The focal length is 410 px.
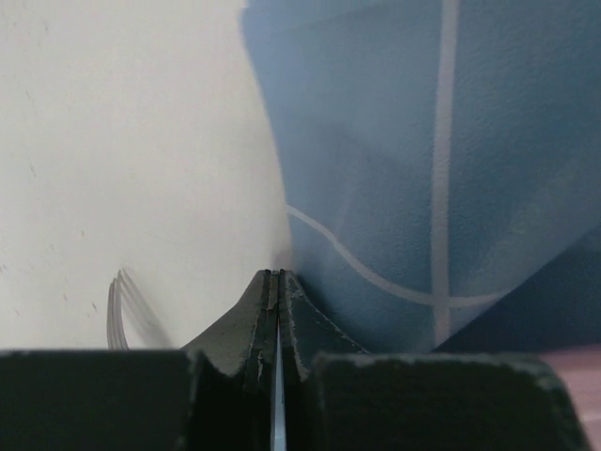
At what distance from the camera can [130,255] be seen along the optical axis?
0.209m

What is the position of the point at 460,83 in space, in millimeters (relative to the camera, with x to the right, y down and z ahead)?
(43, -38, 107)

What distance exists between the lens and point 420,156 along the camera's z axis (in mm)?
118

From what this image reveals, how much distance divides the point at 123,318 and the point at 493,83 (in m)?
0.220

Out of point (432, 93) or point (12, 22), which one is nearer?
point (432, 93)

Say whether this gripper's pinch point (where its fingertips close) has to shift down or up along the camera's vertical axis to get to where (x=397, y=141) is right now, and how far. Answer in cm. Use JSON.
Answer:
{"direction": "up", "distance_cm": 4.1}

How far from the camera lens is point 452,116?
11.1 centimetres

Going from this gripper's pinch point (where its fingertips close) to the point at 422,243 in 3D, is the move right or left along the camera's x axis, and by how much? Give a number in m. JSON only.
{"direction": "right", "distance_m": 0.043}

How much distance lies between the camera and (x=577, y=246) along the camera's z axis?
10.5 centimetres

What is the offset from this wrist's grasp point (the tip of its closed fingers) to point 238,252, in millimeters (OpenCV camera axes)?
(-19, -5, 13)

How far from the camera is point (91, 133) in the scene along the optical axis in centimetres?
19.8

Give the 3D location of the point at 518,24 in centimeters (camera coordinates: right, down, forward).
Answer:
(5.2, -4.8, 9.6)

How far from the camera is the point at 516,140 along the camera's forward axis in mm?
105

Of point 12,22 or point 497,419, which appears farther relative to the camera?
point 12,22

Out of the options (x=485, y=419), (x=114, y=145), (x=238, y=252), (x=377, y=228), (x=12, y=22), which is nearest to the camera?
(x=485, y=419)

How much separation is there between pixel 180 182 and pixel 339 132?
0.255ft

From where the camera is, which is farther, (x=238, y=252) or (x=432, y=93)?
(x=238, y=252)

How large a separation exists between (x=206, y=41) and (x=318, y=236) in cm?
8.0

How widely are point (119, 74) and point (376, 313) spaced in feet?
0.483

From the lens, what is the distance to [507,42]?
9.9 cm

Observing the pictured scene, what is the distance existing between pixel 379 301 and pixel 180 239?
95 mm

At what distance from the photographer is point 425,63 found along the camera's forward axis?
0.360 ft

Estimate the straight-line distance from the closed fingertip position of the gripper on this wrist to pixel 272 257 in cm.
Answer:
0.7

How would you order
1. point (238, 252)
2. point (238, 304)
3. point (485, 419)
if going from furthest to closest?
point (238, 252) > point (238, 304) > point (485, 419)

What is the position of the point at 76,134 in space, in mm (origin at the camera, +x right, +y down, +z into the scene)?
(-118, -48, 206)

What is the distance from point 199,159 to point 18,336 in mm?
310

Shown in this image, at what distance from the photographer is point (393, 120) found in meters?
0.119
